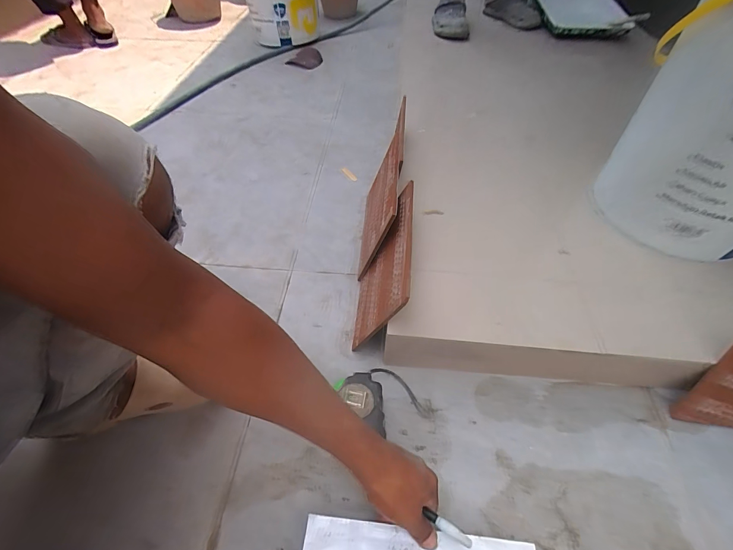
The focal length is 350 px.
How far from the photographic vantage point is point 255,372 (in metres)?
0.291

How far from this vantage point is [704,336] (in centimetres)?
47.7

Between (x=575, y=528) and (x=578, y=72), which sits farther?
(x=578, y=72)

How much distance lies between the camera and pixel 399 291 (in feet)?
1.543

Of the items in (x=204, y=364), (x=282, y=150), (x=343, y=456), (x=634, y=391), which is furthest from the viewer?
(x=282, y=150)

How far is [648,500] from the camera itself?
1.447 ft

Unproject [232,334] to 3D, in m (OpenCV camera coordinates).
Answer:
(-0.109, 0.048, 0.281)

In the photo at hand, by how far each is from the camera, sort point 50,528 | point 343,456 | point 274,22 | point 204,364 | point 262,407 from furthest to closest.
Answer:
point 274,22, point 50,528, point 343,456, point 262,407, point 204,364

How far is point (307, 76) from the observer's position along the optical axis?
120.3cm

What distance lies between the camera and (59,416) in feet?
1.278

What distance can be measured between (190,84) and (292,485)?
4.178 feet

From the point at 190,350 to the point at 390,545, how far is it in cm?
30.3

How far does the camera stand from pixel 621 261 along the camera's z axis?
0.568m

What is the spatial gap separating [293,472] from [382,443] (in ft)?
0.614

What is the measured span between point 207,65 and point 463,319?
130.9cm

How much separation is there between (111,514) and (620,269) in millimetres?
801

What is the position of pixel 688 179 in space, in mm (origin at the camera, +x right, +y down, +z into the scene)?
(467, -138, 500)

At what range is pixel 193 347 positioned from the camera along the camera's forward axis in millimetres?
266

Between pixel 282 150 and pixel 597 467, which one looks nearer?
pixel 597 467

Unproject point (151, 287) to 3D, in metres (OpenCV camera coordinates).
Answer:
(-0.149, 0.009, 0.239)

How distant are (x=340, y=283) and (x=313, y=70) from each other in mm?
949

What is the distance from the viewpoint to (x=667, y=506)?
1.433 ft

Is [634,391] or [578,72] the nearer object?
[634,391]
